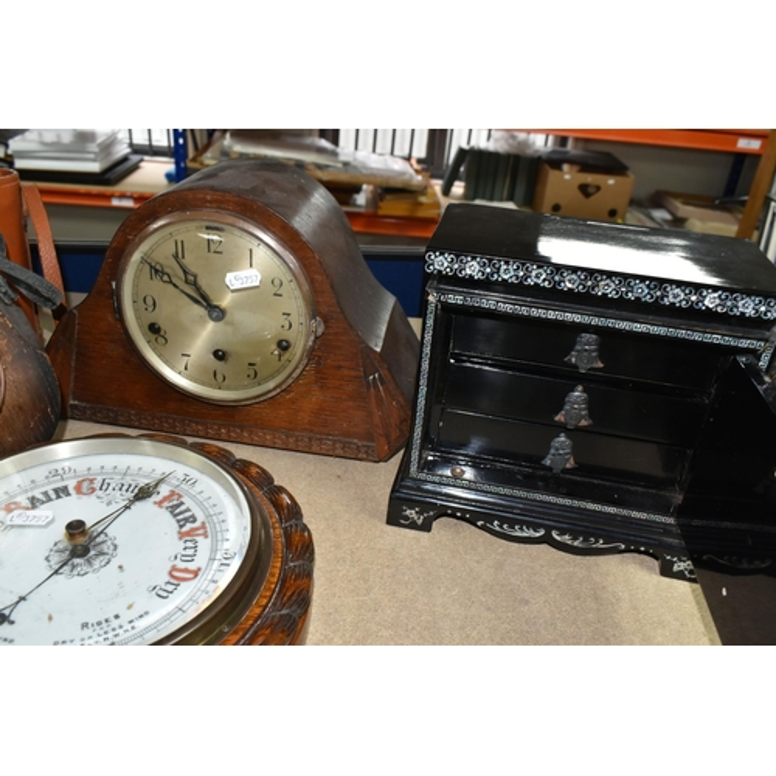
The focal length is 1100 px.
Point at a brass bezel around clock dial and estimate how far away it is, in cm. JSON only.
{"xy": [216, 306], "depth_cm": 104.0}
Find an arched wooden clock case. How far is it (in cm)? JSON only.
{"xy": [334, 365], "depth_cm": 105.6}
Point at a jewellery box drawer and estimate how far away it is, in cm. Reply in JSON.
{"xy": [592, 353], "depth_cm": 96.4}
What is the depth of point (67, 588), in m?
0.848
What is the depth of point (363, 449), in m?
1.084
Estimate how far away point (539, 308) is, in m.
0.945
